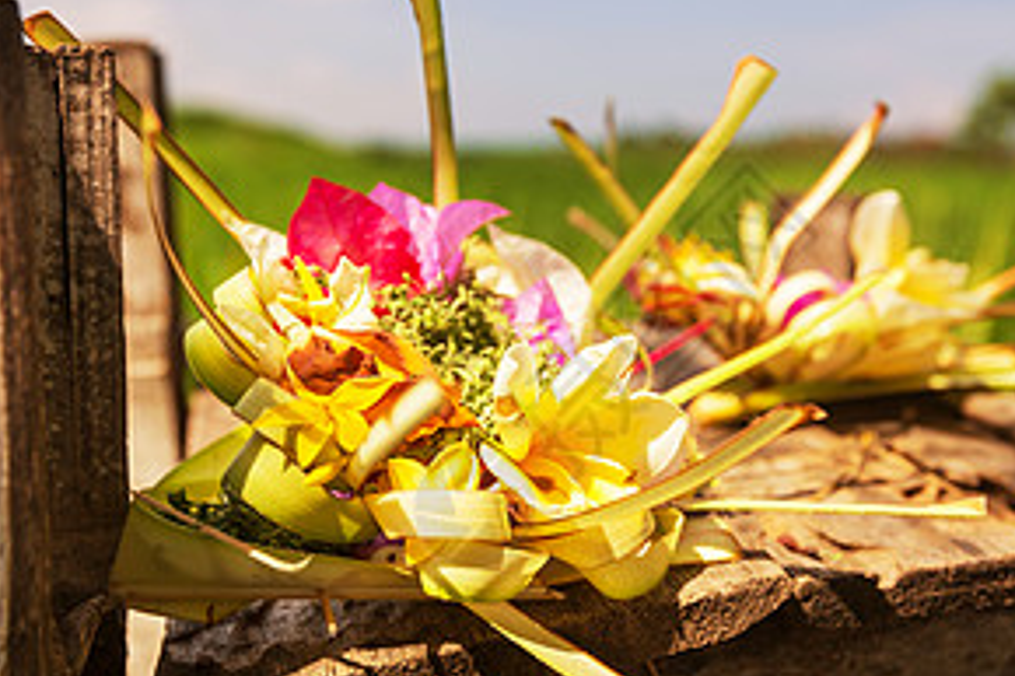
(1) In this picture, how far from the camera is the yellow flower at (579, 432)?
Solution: Its depth is about 40.1cm.
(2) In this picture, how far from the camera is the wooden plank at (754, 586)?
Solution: Its depth is about 41.9cm.
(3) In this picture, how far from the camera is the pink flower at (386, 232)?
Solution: Its depth is about 42.6cm.
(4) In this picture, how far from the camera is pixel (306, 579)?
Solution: Its depth is about 38.5cm.
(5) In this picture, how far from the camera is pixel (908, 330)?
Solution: Its depth is about 60.2cm.
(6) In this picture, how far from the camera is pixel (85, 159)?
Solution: Its depth is about 36.0cm.
